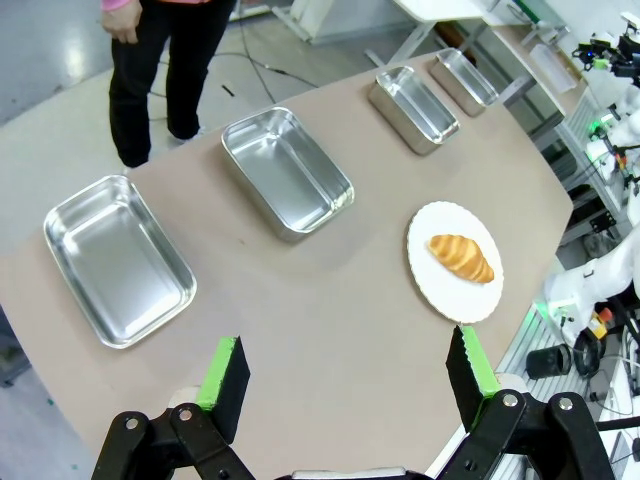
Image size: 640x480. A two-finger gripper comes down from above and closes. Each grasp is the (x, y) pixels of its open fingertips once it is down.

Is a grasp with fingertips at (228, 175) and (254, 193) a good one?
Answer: No

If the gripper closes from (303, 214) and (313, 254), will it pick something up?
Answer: Yes

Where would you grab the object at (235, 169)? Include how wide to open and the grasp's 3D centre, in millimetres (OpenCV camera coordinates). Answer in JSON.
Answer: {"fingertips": [[316, 211], [335, 231]], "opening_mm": 40, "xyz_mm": [8, -34, 518]}

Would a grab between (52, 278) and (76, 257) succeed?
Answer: Yes

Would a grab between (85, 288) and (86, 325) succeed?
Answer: No

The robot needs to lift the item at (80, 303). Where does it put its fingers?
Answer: [[149, 242], [168, 231]]

